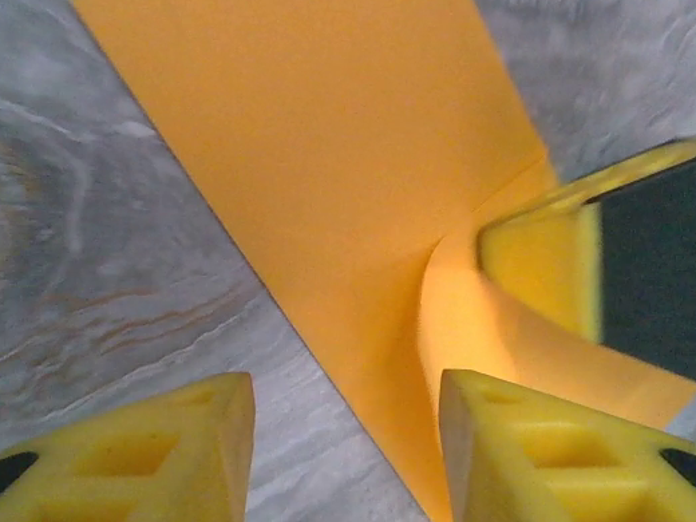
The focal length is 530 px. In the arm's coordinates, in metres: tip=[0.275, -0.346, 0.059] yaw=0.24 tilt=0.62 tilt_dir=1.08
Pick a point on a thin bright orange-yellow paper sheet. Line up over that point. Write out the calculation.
Thin bright orange-yellow paper sheet: at (301, 44)
Spot straight below the gripper: (270, 341)
Gap right in the image ≈ 0.008 m
Gap up in the image ≈ 0.076 m
Image right, in the arm's axes = (cos(yaw), sin(yaw)) = (cos(0.24), sin(0.24)) = (0.971, 0.238)
Image up, in the arm's axes = (-sin(yaw), cos(yaw)) = (-0.238, 0.971)
Move = gap right · image right + gap up · image up = 0.008 · (0.971, 0.238) + 0.076 · (-0.238, 0.971) = (-0.010, 0.076) m
Goal = tip + move = (0.275, -0.346) + (-0.010, 0.076) = (0.265, -0.270) m
Distance to move = √((-0.010)² + 0.076²) = 0.077 m
Lined up already (within 0.02 m)? 0.077 ≥ 0.02, so no
